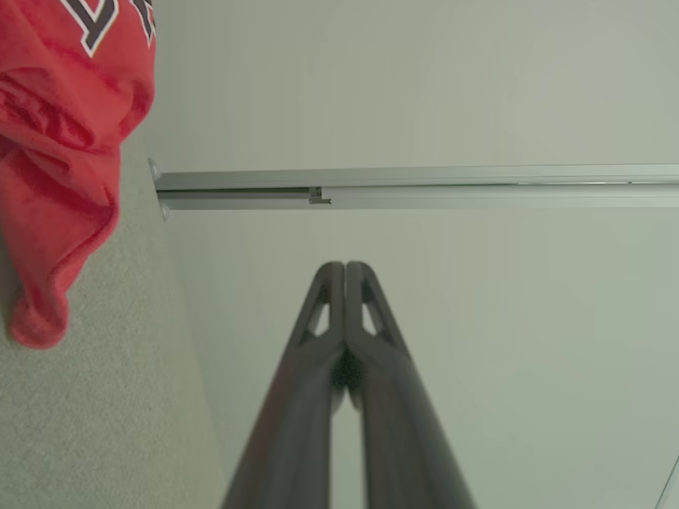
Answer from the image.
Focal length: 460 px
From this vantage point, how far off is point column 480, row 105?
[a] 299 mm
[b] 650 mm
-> b
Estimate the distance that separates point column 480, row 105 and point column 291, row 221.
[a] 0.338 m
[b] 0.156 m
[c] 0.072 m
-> a
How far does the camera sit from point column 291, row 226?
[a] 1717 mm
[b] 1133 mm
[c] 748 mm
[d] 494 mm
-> c
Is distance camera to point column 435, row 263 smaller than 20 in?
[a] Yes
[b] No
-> b
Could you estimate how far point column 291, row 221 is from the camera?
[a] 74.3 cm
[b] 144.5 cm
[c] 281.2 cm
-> a
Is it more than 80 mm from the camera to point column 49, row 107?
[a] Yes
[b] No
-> a
